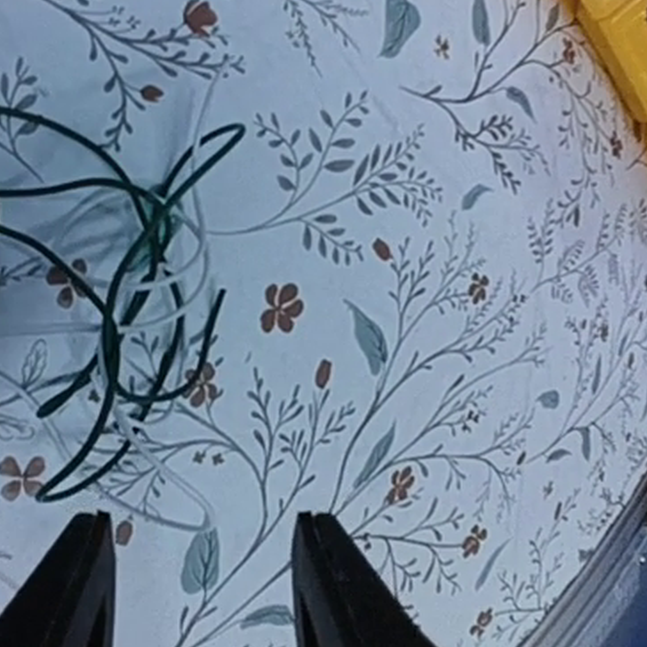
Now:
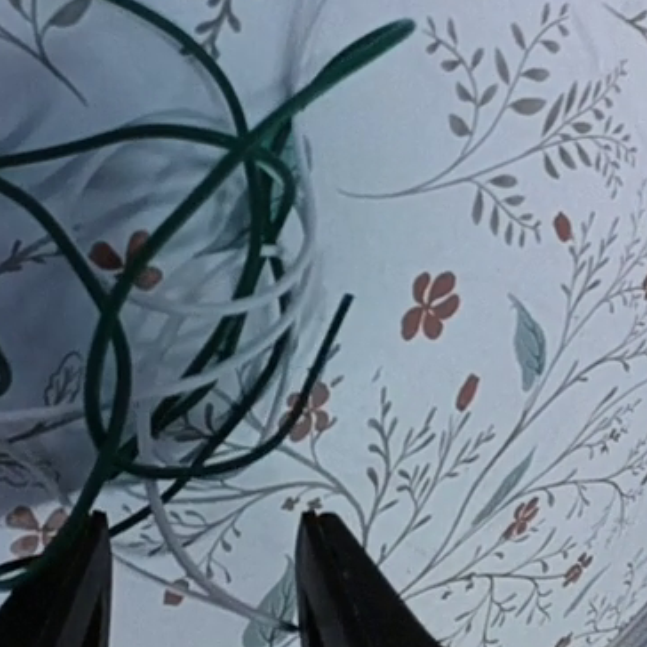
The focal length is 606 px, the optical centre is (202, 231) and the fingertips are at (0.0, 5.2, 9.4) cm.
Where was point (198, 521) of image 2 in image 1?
[133, 469]
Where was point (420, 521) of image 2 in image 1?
[306, 480]
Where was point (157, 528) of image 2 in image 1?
[104, 474]
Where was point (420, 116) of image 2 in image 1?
[256, 179]
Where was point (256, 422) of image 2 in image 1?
[166, 391]
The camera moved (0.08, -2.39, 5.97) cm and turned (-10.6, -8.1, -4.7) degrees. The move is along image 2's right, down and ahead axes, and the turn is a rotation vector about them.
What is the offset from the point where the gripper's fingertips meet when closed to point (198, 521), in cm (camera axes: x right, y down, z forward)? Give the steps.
Match in image 1: (133, 469)
Lens distortion: noticeable, but triangulation still works here
With the camera's turn undone = (133, 469) rotated by (10.6, 8.1, 4.7) degrees = (207, 343)
Disparity in y = 343 - 521 = -178 px
Pixels from centre = 343 - 231 = 112 px
Depth = (focal length * move down - pixels from centre * move ahead) / disparity = (606 * (-2.39) - 112 * 5.97) / (-178) = (-1448.34 - 668.64) / (-178) = -2116.98 / (-178) = 11.9 cm
Right of the camera: about -0.1 cm
Down from the camera: about 6.2 cm
Offset = (right, down, depth) - fingertips = (-0.1, 6.2, 11.9) - (0.0, 5.2, 9.4) = (-0.1, 1.0, 2.5) cm
Is that point where the fingertips would close? no
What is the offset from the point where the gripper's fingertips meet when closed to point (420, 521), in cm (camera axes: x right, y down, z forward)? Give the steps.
Match in image 1: (306, 480)
Lens distortion: too large to triangulate
Depth: about 14.0 cm
Right of the camera: about 5.7 cm
Down from the camera: about 7.6 cm
Offset = (right, down, depth) - fingertips = (5.7, 7.6, 14.0) - (0.0, 5.2, 9.4) = (5.7, 2.4, 4.6) cm
Is that point where the fingertips would close? no
